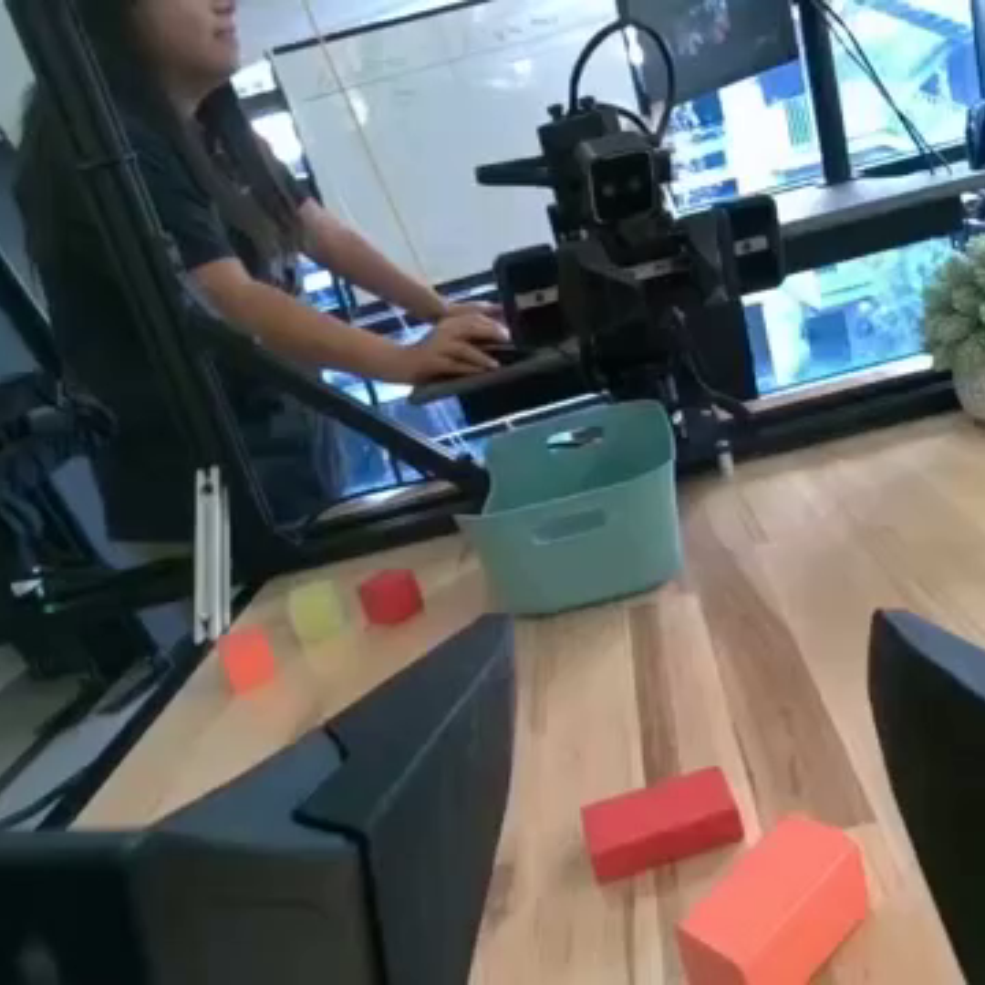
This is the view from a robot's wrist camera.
Q: Hooking the orange block at (770, 896) and towing it rightward across the picture would take it which way, away from the centre or toward the centre?
A: away from the centre
Q: From the middle of the image, which direction, left or right, should a sideways sweep go so that it meets the red block at (660, 816) on its way to the border?
A: right
